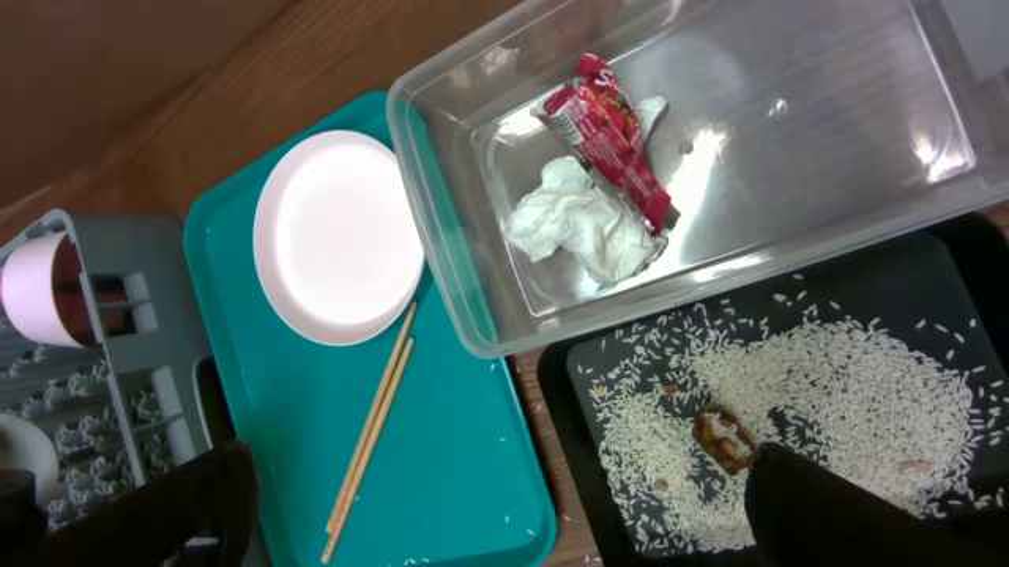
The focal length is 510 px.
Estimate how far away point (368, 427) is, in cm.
45.9
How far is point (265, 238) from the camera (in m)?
0.482
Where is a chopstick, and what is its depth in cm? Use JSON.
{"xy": [407, 322], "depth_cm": 43.7}
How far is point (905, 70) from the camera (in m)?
0.299
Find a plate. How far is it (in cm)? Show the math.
Pixel: (338, 252)
Opposite edges: (304, 141), (363, 341)
Size in pixels = sqrt((363 - 304)^2 + (341 - 141)^2) = 209 px
Physical size: about 18.8 cm
Depth = focal length * physical size / size in pixels = 510 * 18.8 / 209 = 45.9 cm
